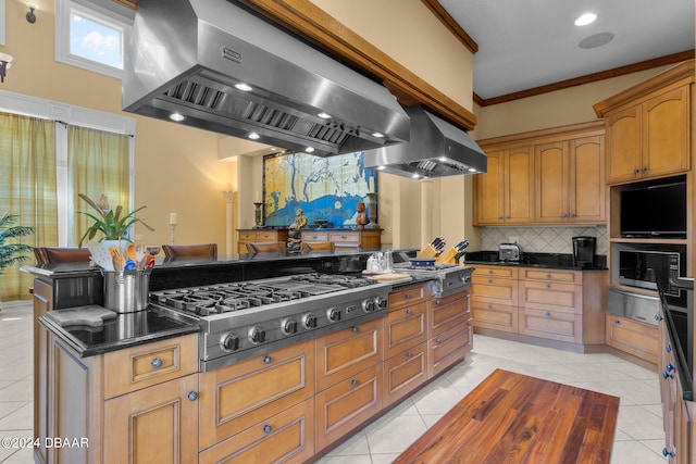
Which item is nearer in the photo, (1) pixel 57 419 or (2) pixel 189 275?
(1) pixel 57 419

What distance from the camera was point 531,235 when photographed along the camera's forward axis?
4.67 m

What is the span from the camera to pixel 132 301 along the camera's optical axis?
4.92 feet

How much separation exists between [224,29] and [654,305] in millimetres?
4005

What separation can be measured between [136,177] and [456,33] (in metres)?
6.46

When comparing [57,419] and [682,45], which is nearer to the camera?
[57,419]

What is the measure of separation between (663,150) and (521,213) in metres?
1.52

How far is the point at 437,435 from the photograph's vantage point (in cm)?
220

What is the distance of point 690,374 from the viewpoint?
3.01 ft

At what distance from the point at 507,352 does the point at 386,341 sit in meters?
2.17

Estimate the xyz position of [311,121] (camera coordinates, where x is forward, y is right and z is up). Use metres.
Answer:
(2.06, -0.21, 0.64)

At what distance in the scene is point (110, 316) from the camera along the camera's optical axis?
53.9 inches

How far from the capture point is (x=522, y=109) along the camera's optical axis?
15.9 feet

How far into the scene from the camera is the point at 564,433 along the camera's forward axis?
2.23 metres

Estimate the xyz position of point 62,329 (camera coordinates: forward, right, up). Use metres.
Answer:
(1.22, -0.98, -0.34)

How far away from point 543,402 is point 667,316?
1.47 m

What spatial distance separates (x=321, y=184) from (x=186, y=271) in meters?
4.69

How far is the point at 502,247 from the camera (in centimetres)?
452

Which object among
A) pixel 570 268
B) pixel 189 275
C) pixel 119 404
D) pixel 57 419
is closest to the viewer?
pixel 119 404

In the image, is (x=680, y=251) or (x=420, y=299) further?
(x=680, y=251)

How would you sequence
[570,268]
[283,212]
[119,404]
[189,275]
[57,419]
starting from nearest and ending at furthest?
1. [119,404]
2. [57,419]
3. [189,275]
4. [570,268]
5. [283,212]

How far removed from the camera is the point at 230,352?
4.52ft

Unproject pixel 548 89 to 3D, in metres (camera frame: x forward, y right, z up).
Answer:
(4.57, 2.59, 1.84)
